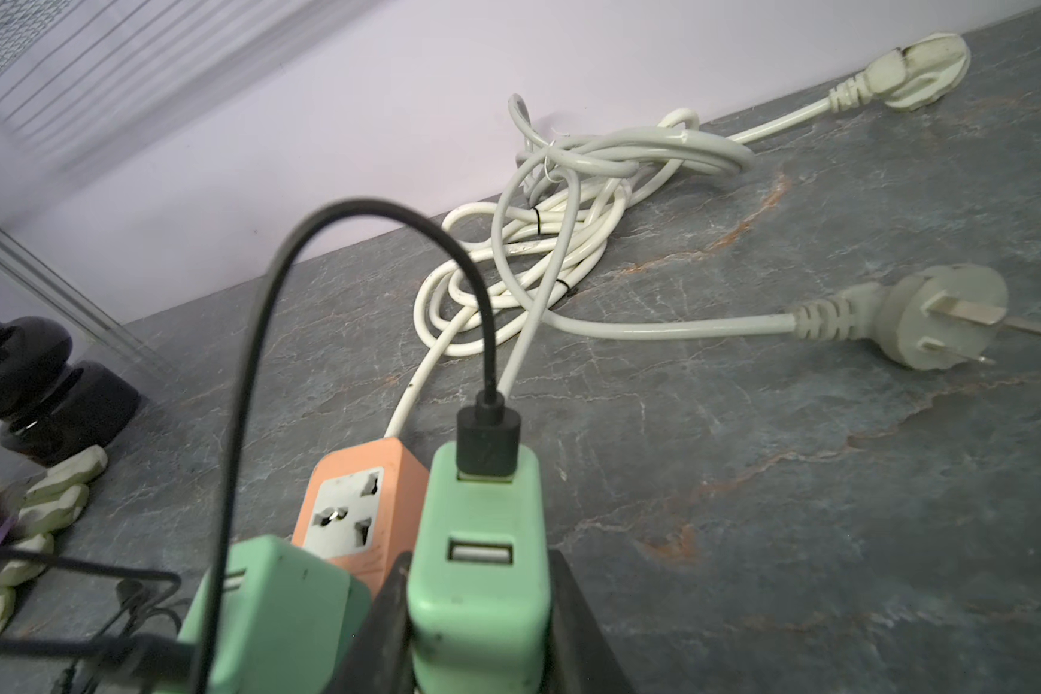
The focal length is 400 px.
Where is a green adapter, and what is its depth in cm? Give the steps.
Pixel: (478, 572)
Opposite edges: (408, 580), (549, 580)
Size in pixels = 549 - 408 = 141 px
Physical size ~ 2.5 cm
Depth = focal length * physical size / size in pixels = 400 * 2.5 / 141 = 7.1 cm
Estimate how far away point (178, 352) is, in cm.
46.1
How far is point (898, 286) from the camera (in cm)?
13.6
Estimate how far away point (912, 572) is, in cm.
11.3
